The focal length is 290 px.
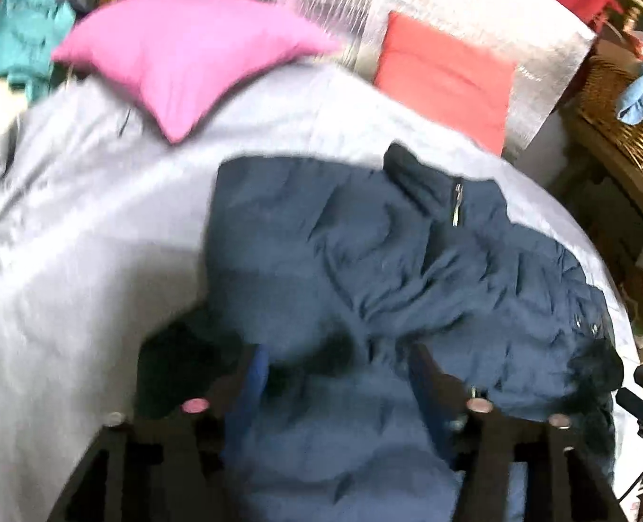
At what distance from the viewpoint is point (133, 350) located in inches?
6.00

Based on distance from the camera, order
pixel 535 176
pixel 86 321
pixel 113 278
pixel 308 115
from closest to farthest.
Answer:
pixel 86 321 < pixel 113 278 < pixel 308 115 < pixel 535 176

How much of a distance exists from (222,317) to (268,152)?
9.55 inches

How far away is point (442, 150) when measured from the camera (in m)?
0.45

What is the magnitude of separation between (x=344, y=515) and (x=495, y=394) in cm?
13.2

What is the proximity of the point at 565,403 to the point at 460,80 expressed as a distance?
714mm

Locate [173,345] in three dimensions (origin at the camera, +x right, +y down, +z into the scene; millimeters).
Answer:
(-88, 48, 150)

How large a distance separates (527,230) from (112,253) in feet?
1.43

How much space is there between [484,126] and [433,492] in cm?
73.7

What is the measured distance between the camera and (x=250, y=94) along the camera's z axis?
37.5 cm

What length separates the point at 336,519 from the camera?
4.15 inches

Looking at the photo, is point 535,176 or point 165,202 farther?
point 535,176

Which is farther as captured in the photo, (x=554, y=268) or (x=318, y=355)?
(x=554, y=268)

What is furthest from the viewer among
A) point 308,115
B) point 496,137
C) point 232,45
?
point 496,137

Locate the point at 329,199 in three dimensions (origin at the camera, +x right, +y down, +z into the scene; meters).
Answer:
(0.006, -0.053, 0.246)

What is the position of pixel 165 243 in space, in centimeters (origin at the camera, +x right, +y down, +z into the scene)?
(-12.7, -1.5, 21.3)

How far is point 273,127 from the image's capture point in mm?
374

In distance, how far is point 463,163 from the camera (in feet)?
1.47

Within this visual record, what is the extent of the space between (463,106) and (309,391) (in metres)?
0.71

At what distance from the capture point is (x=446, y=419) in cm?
6.4

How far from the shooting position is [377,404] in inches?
5.99

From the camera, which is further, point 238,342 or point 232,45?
point 232,45

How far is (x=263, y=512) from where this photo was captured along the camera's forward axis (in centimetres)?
10.1
